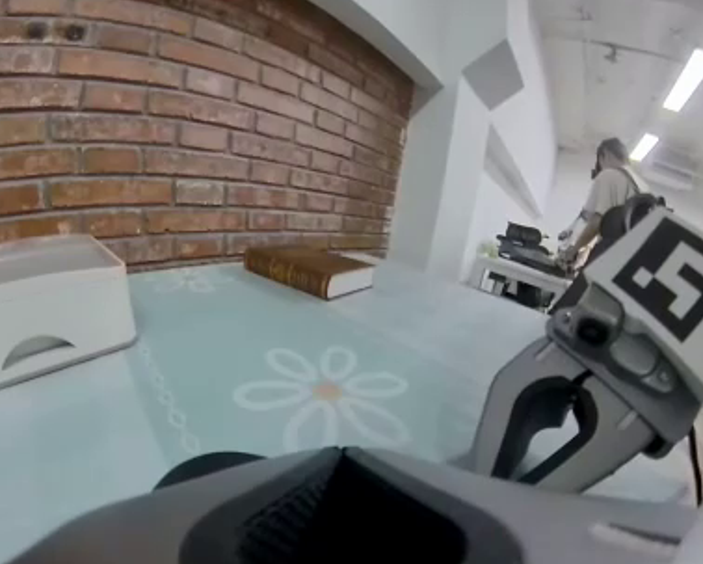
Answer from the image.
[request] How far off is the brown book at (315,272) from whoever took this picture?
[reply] 17.9 in
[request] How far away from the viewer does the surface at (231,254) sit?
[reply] 25.3 in
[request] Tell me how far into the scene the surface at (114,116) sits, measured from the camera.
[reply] 14.8 in
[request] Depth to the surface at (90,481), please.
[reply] 3.8 in
